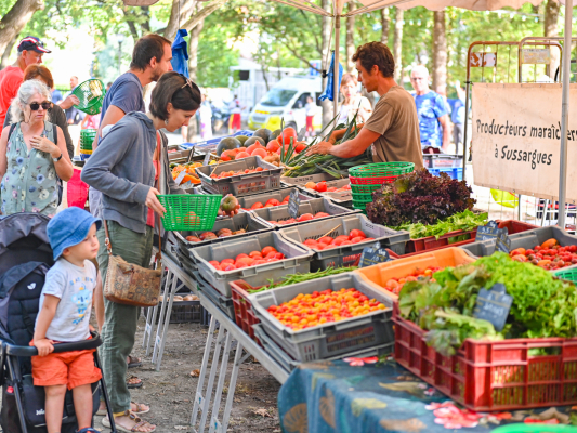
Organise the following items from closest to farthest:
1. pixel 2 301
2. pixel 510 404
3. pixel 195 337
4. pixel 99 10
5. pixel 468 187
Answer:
pixel 510 404
pixel 2 301
pixel 468 187
pixel 195 337
pixel 99 10

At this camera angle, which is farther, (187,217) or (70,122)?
(70,122)

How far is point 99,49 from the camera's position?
42.1 meters

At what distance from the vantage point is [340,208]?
4598 millimetres

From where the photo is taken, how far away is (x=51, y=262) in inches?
144

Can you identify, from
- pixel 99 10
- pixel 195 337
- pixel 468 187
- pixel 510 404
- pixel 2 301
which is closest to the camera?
pixel 510 404

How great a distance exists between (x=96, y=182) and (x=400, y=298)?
5.92ft

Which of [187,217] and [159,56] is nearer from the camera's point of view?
[187,217]

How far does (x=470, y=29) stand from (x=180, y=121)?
24.8m

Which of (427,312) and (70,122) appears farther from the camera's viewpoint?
(70,122)

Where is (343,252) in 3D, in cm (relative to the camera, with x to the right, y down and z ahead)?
(29, 19, 367)

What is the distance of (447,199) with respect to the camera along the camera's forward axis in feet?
13.4

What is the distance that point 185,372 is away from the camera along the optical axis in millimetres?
5264

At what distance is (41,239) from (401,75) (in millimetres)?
20180

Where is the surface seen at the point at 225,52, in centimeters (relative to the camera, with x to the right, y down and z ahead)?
(-342, -894, 3818)

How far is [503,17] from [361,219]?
22.9m

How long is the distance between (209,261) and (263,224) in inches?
24.2

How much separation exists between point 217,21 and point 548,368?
74.5 feet

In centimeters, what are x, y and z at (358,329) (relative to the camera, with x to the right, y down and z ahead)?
(26, 43, 264)

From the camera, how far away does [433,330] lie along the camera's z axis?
7.24 feet

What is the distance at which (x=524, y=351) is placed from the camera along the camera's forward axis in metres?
2.11

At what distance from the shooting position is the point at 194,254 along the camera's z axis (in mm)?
3753

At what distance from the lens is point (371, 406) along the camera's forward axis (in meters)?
2.14
